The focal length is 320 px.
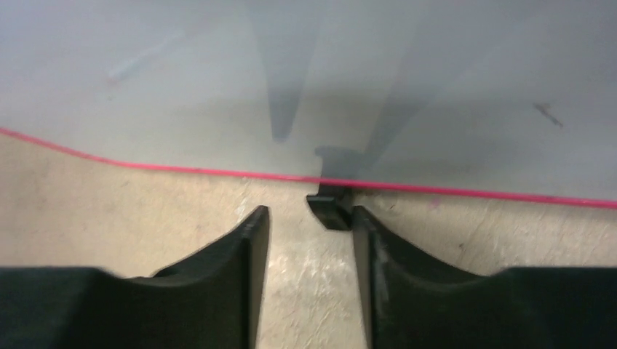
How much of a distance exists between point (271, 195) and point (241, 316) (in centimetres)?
8.4

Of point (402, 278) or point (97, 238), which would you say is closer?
point (402, 278)

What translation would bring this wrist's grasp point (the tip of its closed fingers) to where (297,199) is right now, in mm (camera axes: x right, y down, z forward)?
(-8, -15, 26)

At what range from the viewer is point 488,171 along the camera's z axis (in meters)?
0.134

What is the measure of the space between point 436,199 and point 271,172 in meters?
0.085

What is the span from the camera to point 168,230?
21.9 centimetres

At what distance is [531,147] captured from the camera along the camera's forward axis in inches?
4.91

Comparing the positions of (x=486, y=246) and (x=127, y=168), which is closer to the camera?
(x=486, y=246)

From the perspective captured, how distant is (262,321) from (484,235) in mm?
138

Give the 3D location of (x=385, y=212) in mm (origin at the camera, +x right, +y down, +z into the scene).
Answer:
(35, 17, 155)

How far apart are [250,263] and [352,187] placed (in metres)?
0.067

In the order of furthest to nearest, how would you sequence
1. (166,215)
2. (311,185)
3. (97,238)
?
(97,238) → (166,215) → (311,185)

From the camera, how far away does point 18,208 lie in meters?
0.298

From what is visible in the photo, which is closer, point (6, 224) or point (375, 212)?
point (375, 212)

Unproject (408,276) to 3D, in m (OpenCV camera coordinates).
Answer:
(0.022, 0.023, 0.075)

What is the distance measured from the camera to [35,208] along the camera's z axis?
28.6cm

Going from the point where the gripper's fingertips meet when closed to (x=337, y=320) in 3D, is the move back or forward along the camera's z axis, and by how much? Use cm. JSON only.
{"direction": "forward", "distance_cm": 2.7}

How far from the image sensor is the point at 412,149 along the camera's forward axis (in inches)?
5.55

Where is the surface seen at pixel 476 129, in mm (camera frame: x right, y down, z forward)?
(65, -20, 126)

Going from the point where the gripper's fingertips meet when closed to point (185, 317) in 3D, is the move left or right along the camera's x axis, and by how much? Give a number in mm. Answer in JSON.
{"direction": "left", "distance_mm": 23}

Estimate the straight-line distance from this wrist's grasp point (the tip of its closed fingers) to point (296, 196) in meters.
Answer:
0.031

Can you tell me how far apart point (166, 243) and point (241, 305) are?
143 mm

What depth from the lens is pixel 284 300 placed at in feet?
0.615

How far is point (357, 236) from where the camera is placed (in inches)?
6.00

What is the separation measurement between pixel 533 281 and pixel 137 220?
25.0cm

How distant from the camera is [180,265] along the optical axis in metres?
0.085

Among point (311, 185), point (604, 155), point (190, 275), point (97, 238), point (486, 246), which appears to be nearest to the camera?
point (190, 275)
